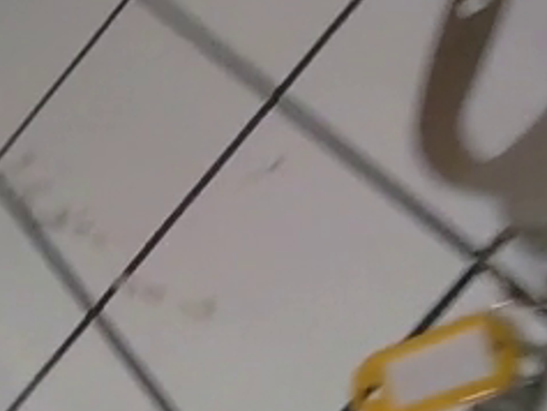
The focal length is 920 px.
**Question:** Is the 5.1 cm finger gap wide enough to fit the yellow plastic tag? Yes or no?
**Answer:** Yes.

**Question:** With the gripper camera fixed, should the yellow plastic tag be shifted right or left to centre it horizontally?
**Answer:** left

